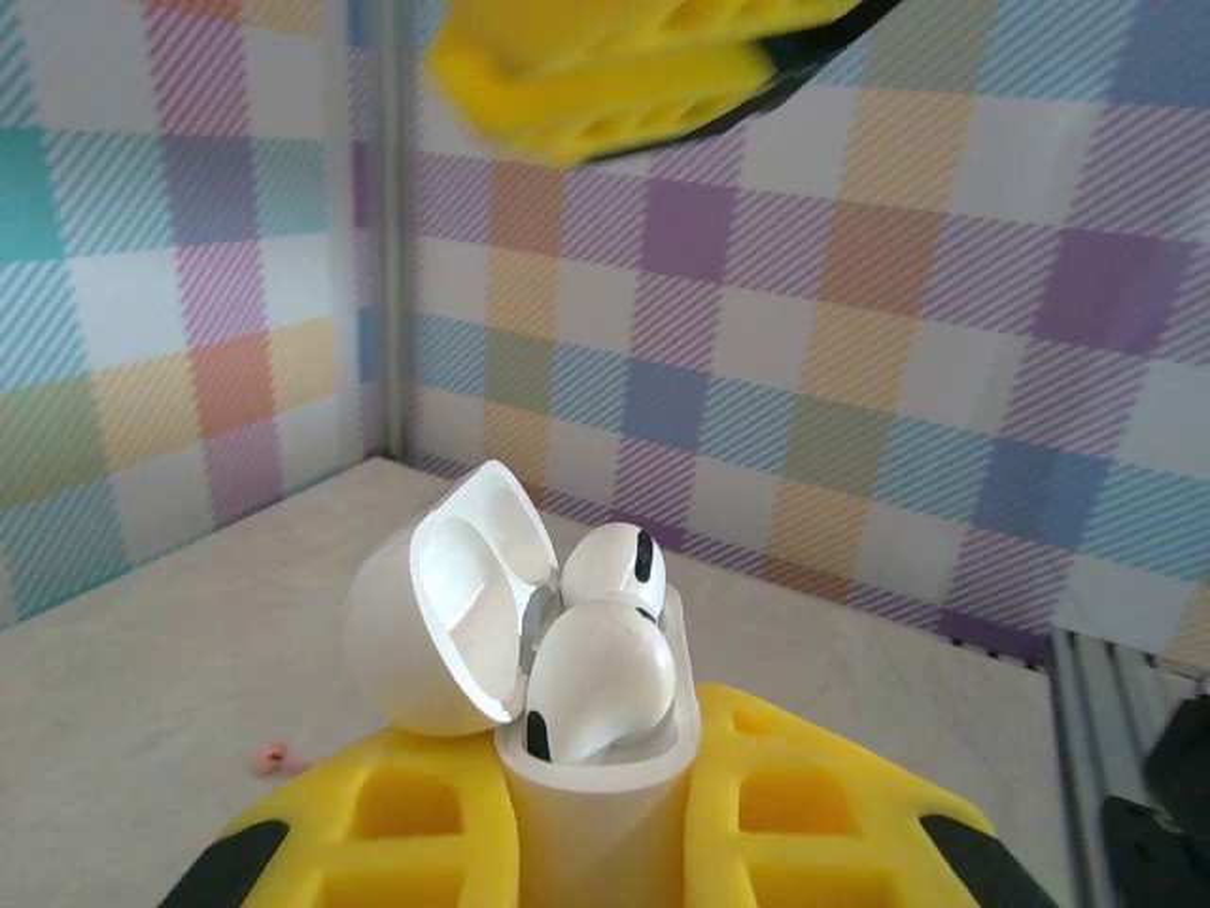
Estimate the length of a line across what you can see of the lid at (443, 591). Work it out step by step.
Real size ~ 2.0 cm
Opposite edges: (397, 535), (522, 689)
Size in pixels = sqrt((522 - 397)**2 + (689 - 535)**2) = 198 px
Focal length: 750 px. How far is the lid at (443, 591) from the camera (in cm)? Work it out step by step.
Distance = focal length * real size / size in pixels = 750 * 2.0 / 198 = 7.6 cm
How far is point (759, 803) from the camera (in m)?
0.069
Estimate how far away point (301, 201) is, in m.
0.729
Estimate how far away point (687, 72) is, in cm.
12.5
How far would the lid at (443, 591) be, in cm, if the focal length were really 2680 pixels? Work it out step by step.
Distance = focal length * real size / size in pixels = 2680 * 2.0 / 198 = 27.1 cm
